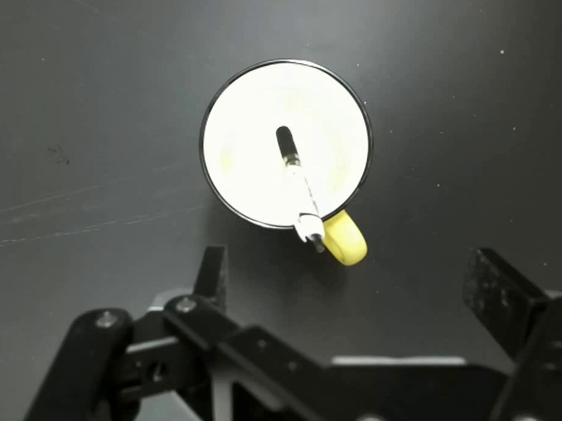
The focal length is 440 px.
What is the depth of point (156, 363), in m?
0.113
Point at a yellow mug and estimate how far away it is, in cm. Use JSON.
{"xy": [289, 93], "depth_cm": 24.8}
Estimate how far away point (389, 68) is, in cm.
33.5
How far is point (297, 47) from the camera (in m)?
0.337
